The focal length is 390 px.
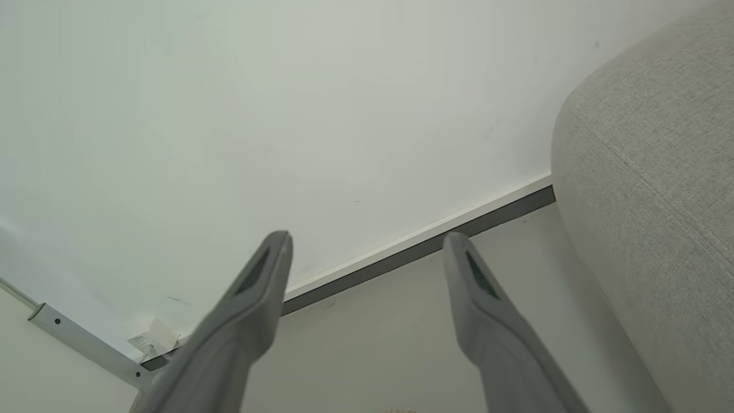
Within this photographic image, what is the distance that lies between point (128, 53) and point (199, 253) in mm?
421

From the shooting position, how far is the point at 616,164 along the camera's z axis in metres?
0.31

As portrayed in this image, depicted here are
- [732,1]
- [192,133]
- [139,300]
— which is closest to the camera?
[732,1]

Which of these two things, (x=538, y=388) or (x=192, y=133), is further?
(x=192, y=133)

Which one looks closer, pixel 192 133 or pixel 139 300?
pixel 192 133

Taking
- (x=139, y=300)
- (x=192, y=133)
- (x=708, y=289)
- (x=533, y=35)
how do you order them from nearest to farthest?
1. (x=708, y=289)
2. (x=533, y=35)
3. (x=192, y=133)
4. (x=139, y=300)

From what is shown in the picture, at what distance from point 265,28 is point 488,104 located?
0.37 metres

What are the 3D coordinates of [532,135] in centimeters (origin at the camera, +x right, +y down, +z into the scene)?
(28.8, -12.4, 67.8)

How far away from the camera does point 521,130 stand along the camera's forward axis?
2.210ft

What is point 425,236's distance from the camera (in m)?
0.80

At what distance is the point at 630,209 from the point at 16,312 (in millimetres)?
1064

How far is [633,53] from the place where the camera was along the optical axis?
1.207 ft

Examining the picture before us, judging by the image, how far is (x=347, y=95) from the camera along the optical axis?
2.133 feet

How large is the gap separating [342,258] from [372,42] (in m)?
0.45

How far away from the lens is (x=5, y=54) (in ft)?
2.07

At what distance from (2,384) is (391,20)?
94.9 cm

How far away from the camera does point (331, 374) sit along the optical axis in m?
0.74

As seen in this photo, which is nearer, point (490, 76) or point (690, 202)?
point (690, 202)

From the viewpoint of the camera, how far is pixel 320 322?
86.9 cm

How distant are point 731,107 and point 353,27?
0.48m

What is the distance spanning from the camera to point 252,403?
793 mm

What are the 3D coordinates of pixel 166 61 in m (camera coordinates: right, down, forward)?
(-0.323, -0.233, 0.631)

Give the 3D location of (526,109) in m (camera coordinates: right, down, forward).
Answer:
(0.267, -0.163, 0.652)
